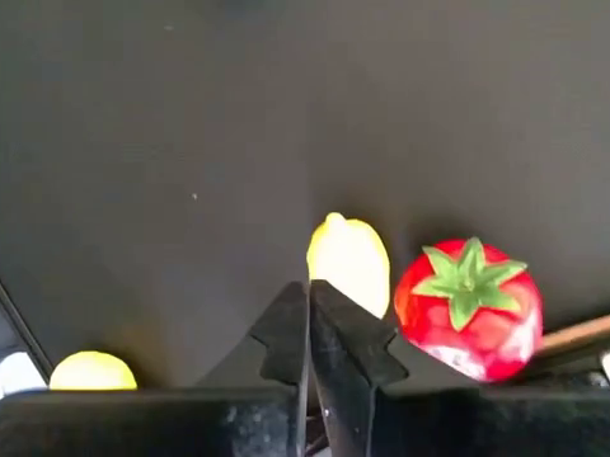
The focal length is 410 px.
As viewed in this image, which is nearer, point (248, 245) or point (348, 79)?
point (348, 79)

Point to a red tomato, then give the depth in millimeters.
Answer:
(467, 311), 190 millimeters

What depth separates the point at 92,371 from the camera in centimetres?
30.1

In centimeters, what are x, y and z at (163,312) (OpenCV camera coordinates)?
(-11.2, 6.7, 31.7)

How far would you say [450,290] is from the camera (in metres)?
0.199

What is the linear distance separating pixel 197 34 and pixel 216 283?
6.67 inches

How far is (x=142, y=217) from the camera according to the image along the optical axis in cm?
30.2

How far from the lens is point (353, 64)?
0.240m

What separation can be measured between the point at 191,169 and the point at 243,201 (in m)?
0.044

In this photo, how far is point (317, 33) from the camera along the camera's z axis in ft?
0.789

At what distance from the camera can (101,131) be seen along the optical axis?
0.295 m

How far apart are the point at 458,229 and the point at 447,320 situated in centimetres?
6.9

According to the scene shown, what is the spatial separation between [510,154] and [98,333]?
1.099ft

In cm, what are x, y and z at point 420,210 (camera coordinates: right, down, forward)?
(6.6, -1.1, 24.9)

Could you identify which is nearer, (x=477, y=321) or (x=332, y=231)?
(x=477, y=321)

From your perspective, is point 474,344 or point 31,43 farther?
point 31,43

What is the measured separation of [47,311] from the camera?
35.4 cm

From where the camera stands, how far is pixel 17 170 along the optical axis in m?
0.326
